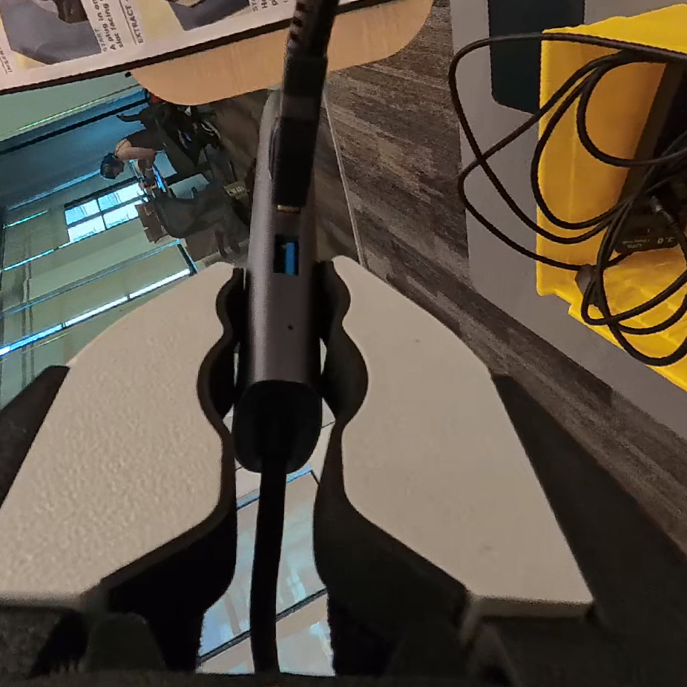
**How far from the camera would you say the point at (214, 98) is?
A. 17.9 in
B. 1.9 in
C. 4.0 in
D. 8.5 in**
A. 17.9 in

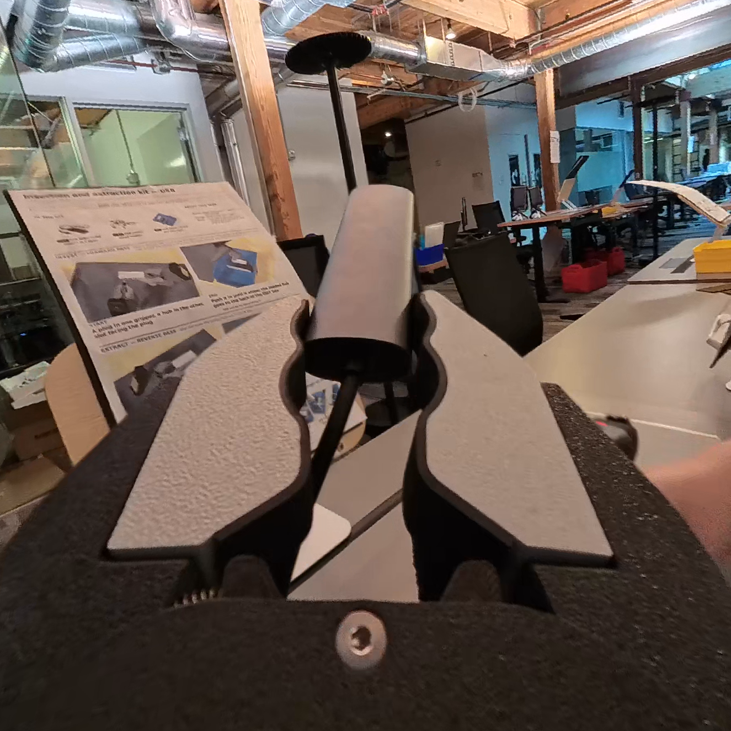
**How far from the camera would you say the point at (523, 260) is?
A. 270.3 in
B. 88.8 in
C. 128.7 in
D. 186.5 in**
D. 186.5 in

